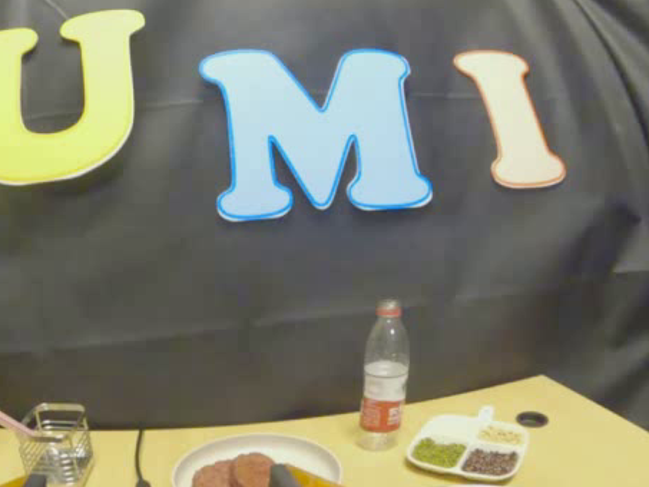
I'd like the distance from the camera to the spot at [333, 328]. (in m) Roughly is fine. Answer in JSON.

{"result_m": 0.74}

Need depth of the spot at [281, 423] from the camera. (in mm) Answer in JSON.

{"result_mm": 687}

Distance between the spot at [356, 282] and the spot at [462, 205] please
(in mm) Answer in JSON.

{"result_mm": 254}

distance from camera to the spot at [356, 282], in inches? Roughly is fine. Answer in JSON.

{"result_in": 29}

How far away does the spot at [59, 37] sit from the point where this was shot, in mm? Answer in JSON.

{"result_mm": 615}

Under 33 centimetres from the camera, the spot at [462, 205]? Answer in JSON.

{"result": false}

